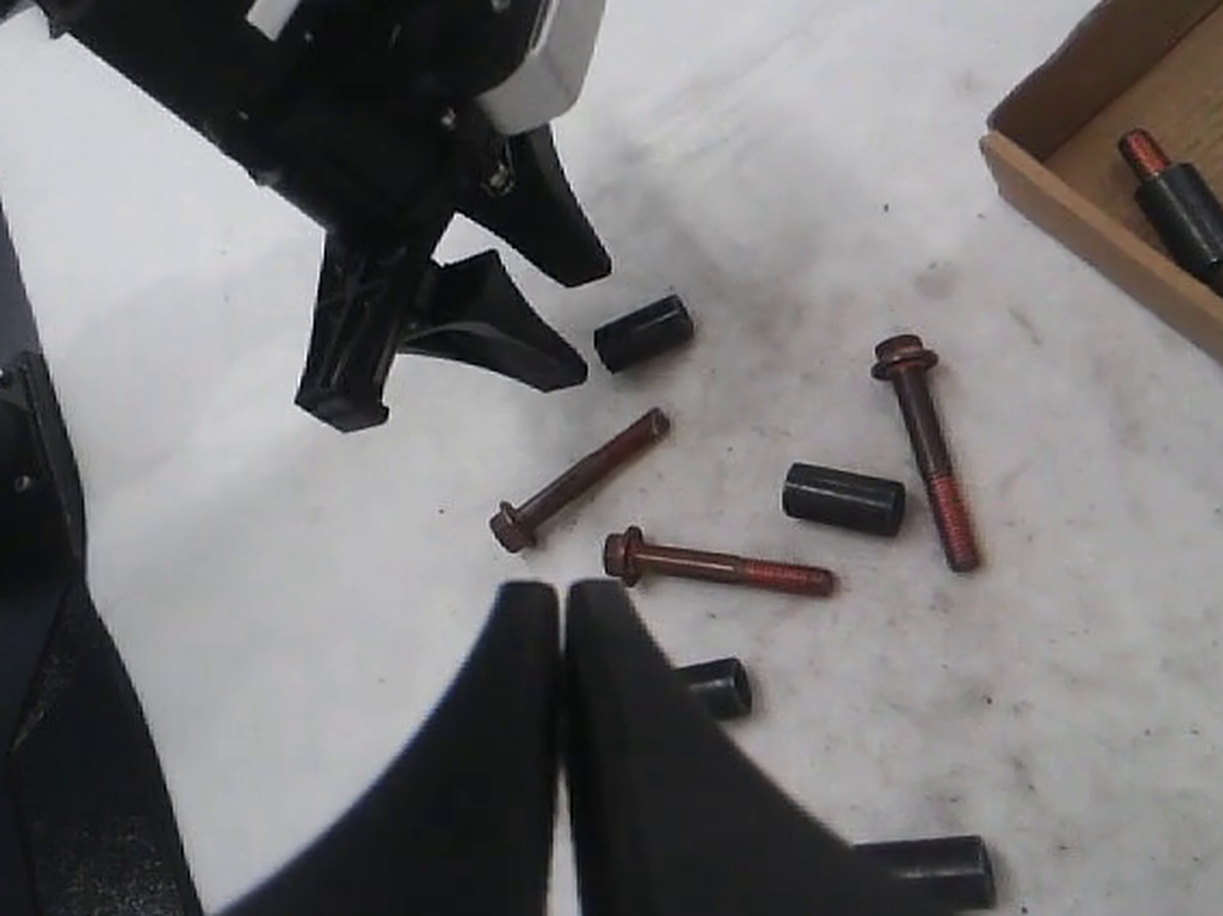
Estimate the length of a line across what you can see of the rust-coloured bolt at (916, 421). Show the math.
True size ~ 7.0 cm
Edge pixels: (898, 335), (946, 559)
Apparent size = sqrt((946 - 898)**2 + (559 - 335)**2) = 229 px
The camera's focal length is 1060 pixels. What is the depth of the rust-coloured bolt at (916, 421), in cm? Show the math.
Distance = focal length * true size / apparent size = 1060 * 7.0 / 229 = 32.4 cm
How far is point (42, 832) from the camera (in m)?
0.43
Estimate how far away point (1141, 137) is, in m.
0.32
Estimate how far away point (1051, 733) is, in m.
0.29
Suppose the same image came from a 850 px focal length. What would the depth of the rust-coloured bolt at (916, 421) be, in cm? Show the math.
Distance = focal length * true size / apparent size = 850 * 7.0 / 229 = 26.0 cm
